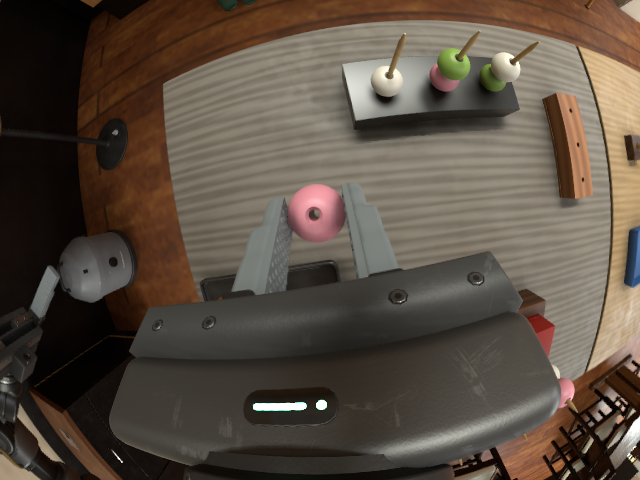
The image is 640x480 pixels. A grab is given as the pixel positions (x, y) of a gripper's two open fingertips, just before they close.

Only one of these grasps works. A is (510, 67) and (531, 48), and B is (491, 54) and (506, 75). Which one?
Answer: A

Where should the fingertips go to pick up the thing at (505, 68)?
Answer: [[506, 47], [531, 69]]

